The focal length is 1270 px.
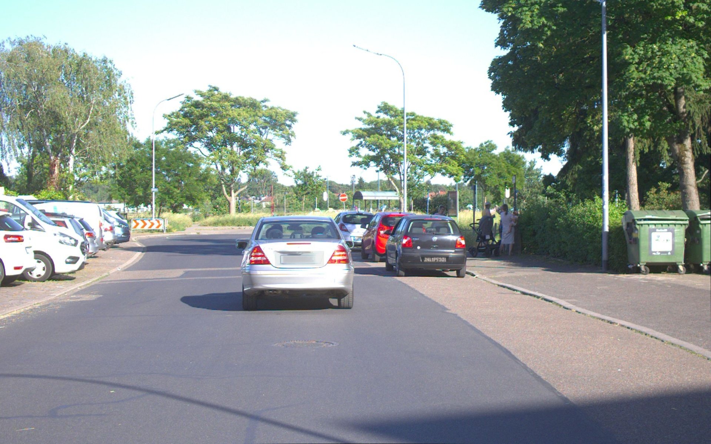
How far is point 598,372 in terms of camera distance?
11.9m

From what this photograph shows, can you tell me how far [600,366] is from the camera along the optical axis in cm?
1244

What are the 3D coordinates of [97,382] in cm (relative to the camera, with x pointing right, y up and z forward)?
(-228, -146, 1132)

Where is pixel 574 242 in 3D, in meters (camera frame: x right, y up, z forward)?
(6.07, -0.69, 34.85)

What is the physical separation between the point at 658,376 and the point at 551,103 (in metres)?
24.2

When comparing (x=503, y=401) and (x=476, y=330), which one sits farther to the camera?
(x=476, y=330)

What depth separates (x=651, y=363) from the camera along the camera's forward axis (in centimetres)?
1284

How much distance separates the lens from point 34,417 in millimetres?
9287

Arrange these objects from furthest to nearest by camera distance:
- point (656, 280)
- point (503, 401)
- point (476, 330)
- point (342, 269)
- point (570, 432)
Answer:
point (656, 280) > point (342, 269) > point (476, 330) > point (503, 401) > point (570, 432)

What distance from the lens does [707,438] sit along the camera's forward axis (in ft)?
28.0

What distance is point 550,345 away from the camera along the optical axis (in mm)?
14479

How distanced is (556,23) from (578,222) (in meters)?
5.60

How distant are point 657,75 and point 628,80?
3.14 metres

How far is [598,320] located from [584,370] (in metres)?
6.64

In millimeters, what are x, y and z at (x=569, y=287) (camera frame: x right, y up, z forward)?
(4395, -1406, 25755)

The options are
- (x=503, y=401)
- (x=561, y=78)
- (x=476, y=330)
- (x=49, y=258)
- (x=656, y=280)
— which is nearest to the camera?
(x=503, y=401)

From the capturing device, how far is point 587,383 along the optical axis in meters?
11.2

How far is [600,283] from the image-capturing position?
26319 millimetres

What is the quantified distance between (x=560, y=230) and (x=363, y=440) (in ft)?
92.5

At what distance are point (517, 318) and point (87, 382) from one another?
8.22 meters

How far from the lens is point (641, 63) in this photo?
99.5 feet

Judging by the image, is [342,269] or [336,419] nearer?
[336,419]

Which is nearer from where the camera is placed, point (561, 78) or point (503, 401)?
point (503, 401)
